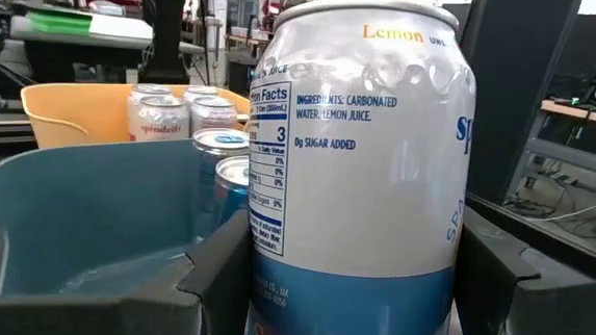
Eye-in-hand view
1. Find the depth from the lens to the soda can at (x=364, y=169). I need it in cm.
Somewhere near 7.1 cm.
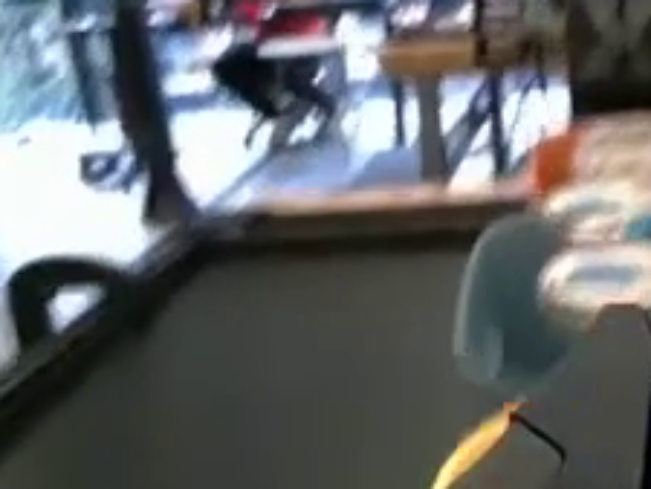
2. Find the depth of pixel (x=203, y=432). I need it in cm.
Somewhere near 53.6 cm.
